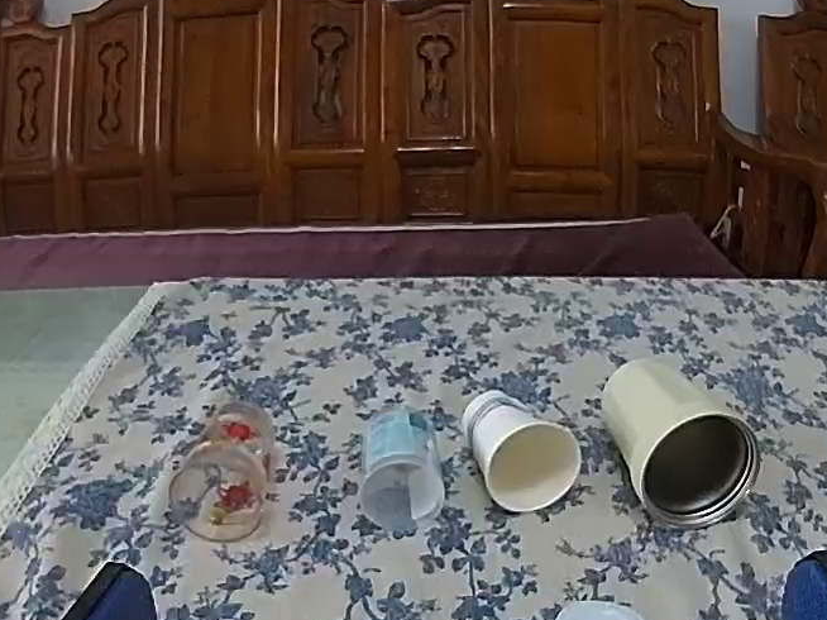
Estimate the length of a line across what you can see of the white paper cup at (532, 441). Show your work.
Physical span: about 6.8 cm
Edges: (477, 467), (565, 427)
Apparent span = sqrt((565 - 477)^2 + (467 - 427)^2) = 97 px
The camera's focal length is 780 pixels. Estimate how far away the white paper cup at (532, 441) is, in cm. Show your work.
Distance = focal length * physical span / apparent span = 780 * 6.8 / 97 = 54.7 cm
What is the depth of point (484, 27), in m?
1.497
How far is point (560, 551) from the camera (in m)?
0.510
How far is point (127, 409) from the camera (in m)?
0.665
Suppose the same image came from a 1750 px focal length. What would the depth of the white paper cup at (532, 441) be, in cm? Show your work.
Distance = focal length * physical span / apparent span = 1750 * 6.8 / 97 = 122.7 cm
